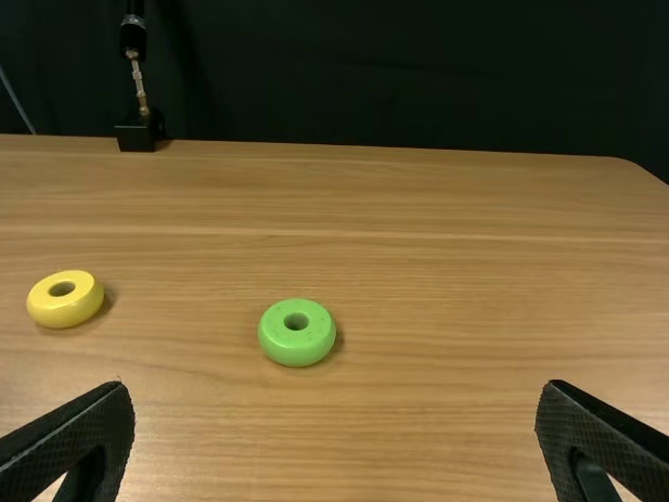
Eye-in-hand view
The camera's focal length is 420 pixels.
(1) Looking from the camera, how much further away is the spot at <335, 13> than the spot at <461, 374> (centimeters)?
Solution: 29.3 centimetres.
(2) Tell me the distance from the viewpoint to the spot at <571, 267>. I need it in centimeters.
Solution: 39.0 centimetres.
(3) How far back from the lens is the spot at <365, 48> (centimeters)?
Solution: 60.0 centimetres.
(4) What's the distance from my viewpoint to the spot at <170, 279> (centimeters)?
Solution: 34.8 centimetres.
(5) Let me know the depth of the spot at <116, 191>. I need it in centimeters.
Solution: 46.3 centimetres.
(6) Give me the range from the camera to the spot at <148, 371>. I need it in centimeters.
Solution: 27.2 centimetres.
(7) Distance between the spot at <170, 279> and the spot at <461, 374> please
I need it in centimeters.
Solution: 23.8 centimetres.
